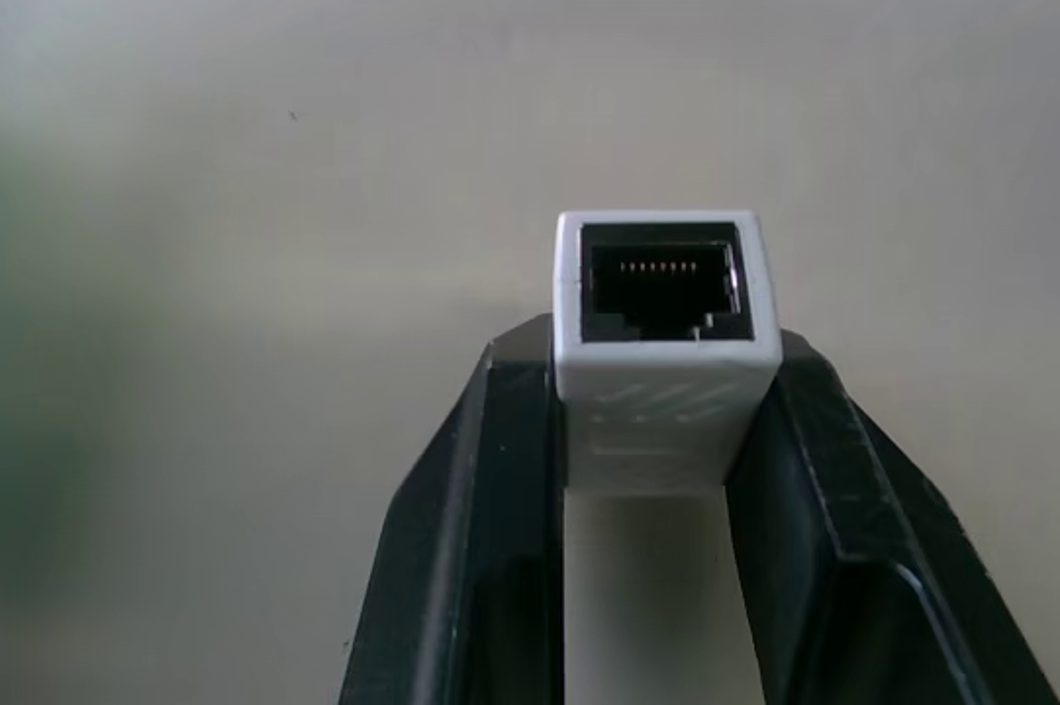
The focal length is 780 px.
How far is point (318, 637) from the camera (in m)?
0.082
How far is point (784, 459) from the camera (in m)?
0.071
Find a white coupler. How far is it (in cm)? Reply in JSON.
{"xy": [659, 314], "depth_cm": 8.2}
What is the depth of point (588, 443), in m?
0.081
